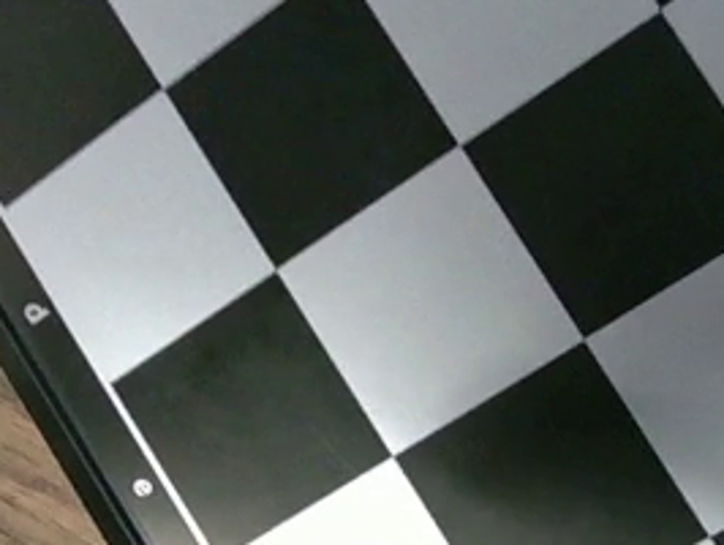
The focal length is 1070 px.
Query: What distance is the point at column 706, row 132 from the camera at (meters)?
Result: 0.141 m
Query: For this image, determine the depth of the point at column 273, row 1. (Unit: meters)
Result: 0.154 m
Query: What's the distance from my viewpoint to the point at column 624, row 276 (meters)?
Result: 0.144 m
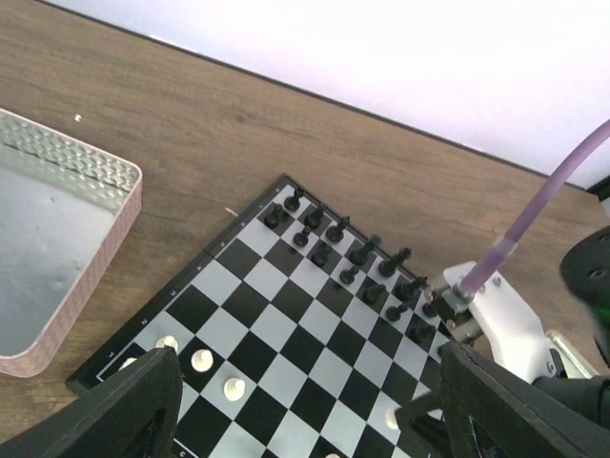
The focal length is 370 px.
Query: What distance is the point at column 342, row 442 from the camera at (meters)?
Result: 0.297 m
Query: For this image, determine the depth of the point at column 303, row 349. (Unit: meters)
Result: 0.325 m
Query: What's the distance from my viewpoint to the point at column 101, row 207 (meters)?
Result: 0.334 m
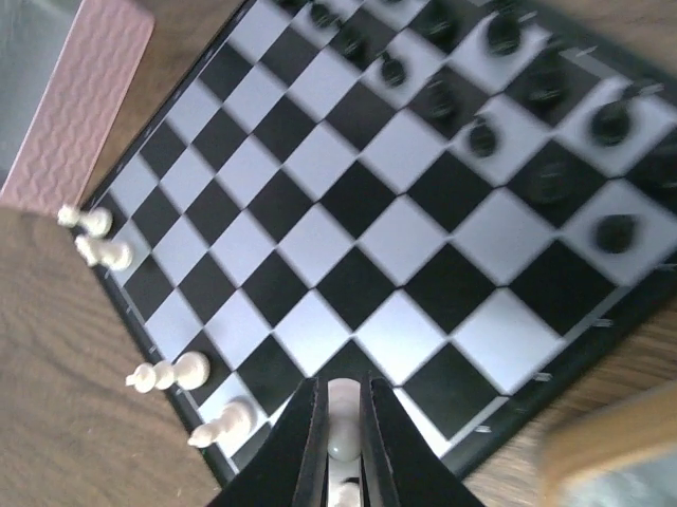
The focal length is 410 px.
Query: What distance is the point at column 158, row 226 from the camera at (meters)?
Result: 0.257 m
Query: For this image, determine the depth of the point at column 593, row 437. (Unit: meters)
Result: 0.136 m
Query: What's the distance from my viewpoint to the point at column 189, row 114 (meters)?
Result: 0.261 m
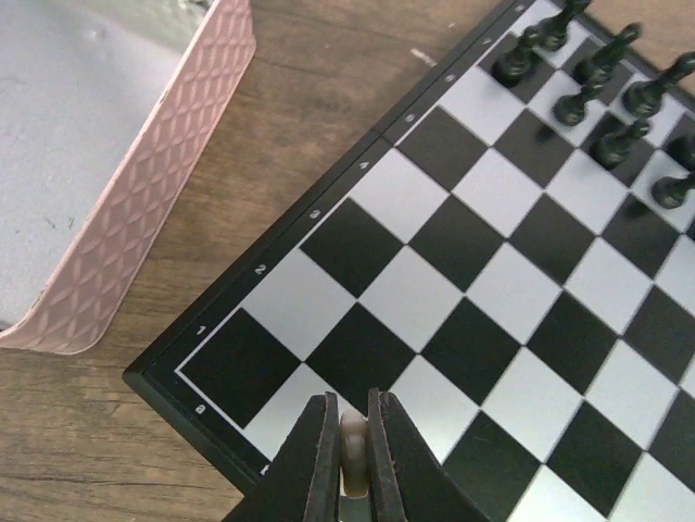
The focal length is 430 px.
Query: What distance is the point at column 139, row 32 from the camera at (meters)?
Result: 0.200 m
Query: For this image, determine the depth of the point at column 202, row 147. (Unit: meters)
Result: 0.191 m
Query: What's the distance from my viewpoint to the point at column 528, row 197 (meters)?
Result: 0.191 m
